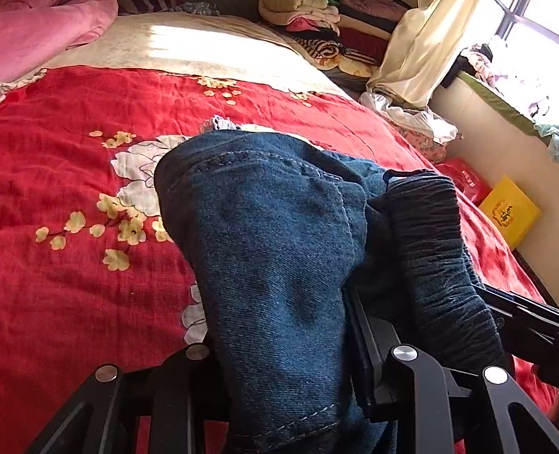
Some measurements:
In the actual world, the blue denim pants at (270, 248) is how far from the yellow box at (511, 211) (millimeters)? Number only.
1549

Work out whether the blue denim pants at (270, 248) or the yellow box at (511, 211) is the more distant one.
yellow box

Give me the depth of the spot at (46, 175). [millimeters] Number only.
234

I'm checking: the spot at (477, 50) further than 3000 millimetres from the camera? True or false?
False

